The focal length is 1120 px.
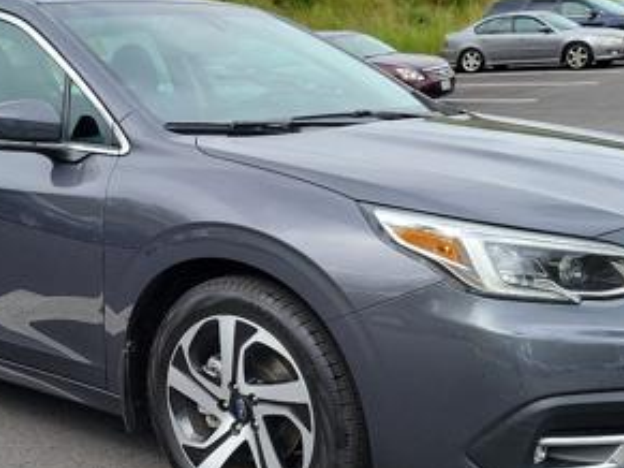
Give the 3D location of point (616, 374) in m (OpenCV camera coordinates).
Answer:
(0.73, 0.34, 2.77)

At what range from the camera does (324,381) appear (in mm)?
2979

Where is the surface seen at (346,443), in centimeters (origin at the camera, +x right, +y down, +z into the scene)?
(9, 56, 298)

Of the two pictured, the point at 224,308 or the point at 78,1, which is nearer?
the point at 224,308

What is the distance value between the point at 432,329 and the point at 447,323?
4cm

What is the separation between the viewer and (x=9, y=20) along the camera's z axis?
3.91 meters

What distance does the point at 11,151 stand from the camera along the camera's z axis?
368 cm

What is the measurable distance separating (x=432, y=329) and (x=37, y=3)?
6.55 ft

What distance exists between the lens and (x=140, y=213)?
3314 millimetres

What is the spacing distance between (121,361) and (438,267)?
1125 millimetres

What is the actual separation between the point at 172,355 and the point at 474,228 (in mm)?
1012

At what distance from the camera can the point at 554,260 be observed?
2.84m

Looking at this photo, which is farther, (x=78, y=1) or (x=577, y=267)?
(x=78, y=1)

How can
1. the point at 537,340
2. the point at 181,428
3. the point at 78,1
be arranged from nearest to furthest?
the point at 537,340 < the point at 181,428 < the point at 78,1

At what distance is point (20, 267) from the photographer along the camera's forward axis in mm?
3641

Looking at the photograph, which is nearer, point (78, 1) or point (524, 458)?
point (524, 458)

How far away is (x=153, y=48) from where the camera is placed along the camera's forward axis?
392cm

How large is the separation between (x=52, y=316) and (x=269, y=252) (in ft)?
3.09

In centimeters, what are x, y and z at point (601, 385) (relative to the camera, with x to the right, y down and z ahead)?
(69, 37, 277)

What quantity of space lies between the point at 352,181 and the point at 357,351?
1.55 ft

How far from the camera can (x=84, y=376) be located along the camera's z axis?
357 cm

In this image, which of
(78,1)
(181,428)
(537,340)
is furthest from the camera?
(78,1)

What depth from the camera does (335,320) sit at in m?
2.94
